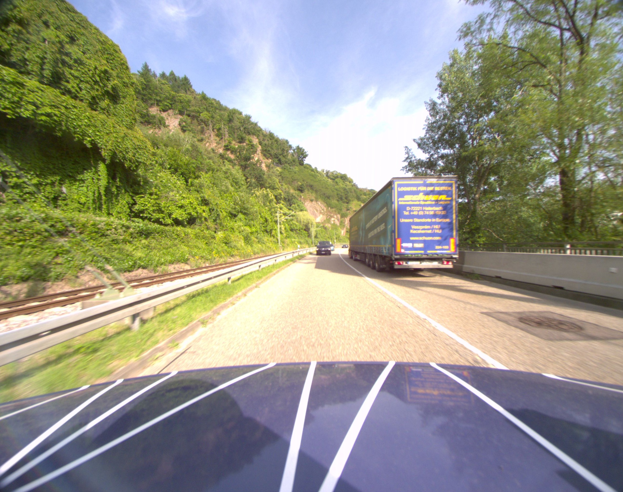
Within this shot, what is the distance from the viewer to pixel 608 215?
6.76m

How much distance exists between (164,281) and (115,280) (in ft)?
6.43

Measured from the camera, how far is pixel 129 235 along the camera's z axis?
12863mm

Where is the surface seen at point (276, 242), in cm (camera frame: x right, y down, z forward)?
(-616, -58, 4100)

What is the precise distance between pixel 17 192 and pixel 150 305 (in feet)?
48.1

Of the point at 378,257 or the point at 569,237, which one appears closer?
the point at 569,237

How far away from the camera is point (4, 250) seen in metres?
8.14

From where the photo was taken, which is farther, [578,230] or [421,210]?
[578,230]

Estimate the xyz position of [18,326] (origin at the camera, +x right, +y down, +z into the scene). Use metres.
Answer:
(-6.26, 1.72, 5.03)

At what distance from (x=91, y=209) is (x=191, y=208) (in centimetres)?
726

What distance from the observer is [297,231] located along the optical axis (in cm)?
7795

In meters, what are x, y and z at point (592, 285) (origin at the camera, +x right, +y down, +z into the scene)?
(6.54, 0.93, 5.31)

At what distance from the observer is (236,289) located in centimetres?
778

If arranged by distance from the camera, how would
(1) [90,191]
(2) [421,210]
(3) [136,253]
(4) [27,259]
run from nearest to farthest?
1. (2) [421,210]
2. (4) [27,259]
3. (3) [136,253]
4. (1) [90,191]

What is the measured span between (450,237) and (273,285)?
682cm

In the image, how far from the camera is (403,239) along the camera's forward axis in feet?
26.1

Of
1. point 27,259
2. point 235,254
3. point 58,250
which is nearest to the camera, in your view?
point 27,259

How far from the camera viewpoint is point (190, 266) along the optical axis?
1639 cm

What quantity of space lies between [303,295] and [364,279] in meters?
3.93

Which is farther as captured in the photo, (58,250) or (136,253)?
(136,253)

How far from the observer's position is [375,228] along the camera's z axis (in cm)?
1211

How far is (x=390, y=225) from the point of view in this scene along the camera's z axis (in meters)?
9.37

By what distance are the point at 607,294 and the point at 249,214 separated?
3806cm
